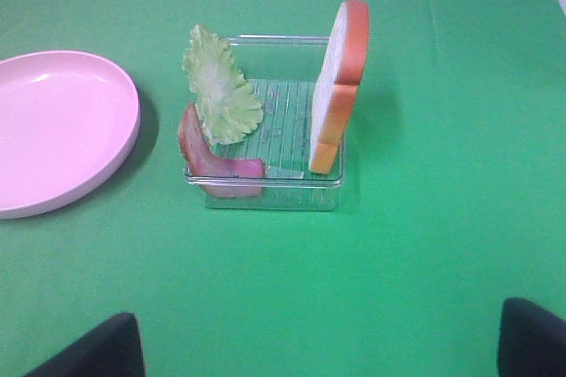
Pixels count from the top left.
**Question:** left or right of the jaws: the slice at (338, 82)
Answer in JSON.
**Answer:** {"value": "right"}

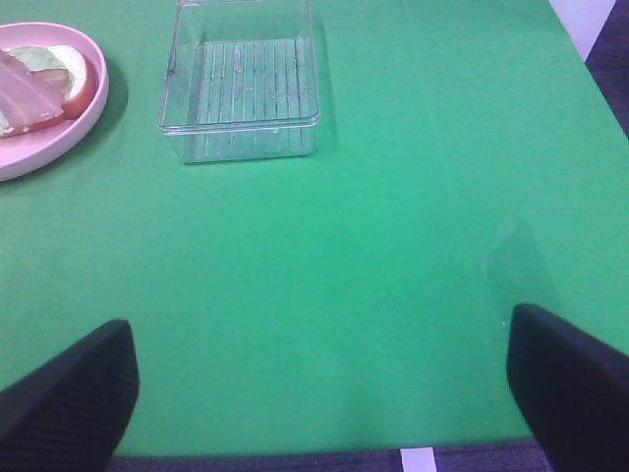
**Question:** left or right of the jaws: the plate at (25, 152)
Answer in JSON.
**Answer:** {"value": "left"}

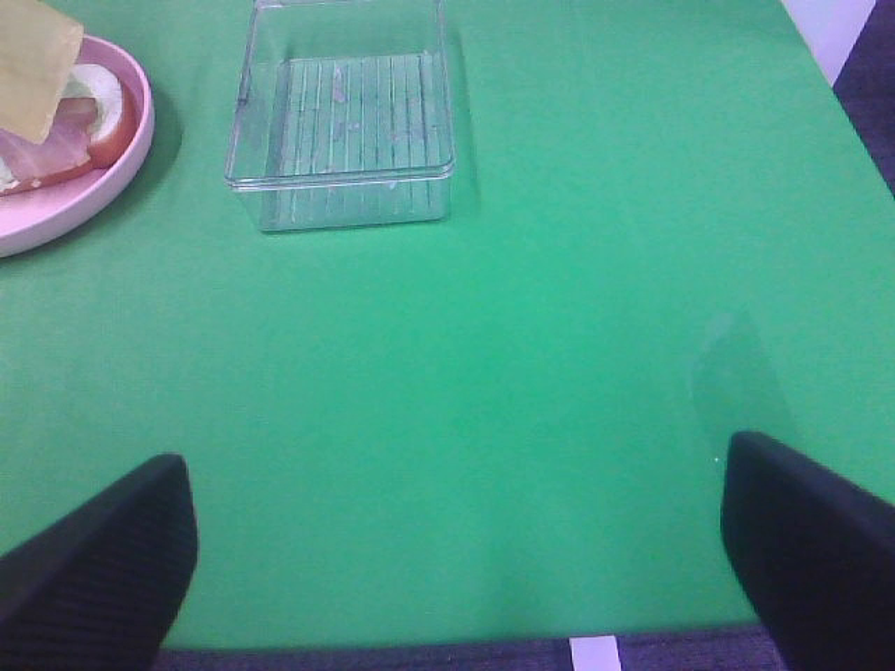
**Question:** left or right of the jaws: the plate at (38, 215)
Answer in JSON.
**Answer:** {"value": "left"}

